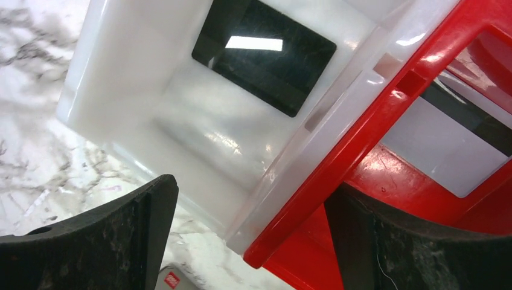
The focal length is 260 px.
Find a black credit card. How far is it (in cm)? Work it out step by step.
Location: (264, 55)
Endpoints: (207, 18), (316, 82)
Apparent span = √((316 - 207)² + (82 - 18)²) = 126 px
Actual span ≈ 8.5 cm
Distance = focal length · actual span / apparent span = 260 · 8.5 / 126 = 17.5 cm
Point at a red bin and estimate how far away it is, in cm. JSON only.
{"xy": [386, 115], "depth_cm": 9.4}
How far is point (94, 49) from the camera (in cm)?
11.9
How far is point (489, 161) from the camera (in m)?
0.16
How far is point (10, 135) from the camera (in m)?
0.26
